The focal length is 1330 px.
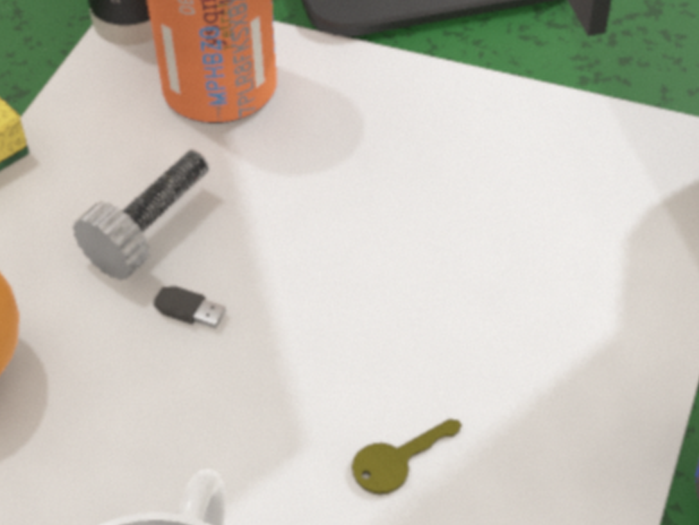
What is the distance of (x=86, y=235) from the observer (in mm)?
649

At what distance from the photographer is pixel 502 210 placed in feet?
2.263

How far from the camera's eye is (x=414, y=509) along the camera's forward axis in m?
0.577

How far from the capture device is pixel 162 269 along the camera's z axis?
0.666 metres

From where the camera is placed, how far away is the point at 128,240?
0.639 m

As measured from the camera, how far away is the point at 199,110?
2.373ft

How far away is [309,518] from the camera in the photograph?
0.574 metres
